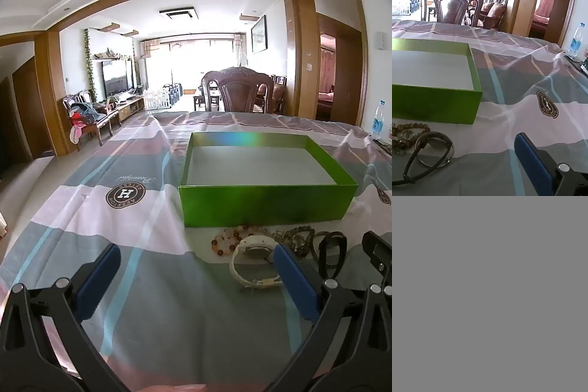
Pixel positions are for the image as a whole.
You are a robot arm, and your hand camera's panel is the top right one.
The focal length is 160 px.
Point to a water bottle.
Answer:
(575, 40)

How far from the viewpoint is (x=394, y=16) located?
3.498 m

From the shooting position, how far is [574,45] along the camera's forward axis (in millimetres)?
898

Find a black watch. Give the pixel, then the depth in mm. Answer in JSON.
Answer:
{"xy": [428, 154], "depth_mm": 209}

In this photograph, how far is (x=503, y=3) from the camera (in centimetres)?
250.2

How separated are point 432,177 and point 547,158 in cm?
16.4

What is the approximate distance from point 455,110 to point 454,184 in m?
0.116

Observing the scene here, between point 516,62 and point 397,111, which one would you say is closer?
point 397,111

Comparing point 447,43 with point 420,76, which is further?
point 447,43

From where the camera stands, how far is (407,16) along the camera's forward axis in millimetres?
3683

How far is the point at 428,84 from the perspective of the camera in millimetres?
329

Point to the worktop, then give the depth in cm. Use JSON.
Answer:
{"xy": [476, 192], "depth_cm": 18.5}

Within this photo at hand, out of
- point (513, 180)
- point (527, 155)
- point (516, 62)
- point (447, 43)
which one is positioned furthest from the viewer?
point (516, 62)

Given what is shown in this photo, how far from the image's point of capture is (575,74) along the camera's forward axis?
2.021 feet

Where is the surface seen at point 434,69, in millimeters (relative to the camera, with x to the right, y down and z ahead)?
(-141, -75, 384)

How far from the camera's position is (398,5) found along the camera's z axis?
362.0cm

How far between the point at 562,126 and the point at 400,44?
45.0 centimetres

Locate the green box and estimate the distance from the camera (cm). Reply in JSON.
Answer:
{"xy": [405, 100], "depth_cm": 21.5}

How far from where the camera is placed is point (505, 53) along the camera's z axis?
598 mm

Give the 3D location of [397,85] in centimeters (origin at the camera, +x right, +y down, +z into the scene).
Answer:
(-12.9, -1.7, 19.5)

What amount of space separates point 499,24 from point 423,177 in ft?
9.355
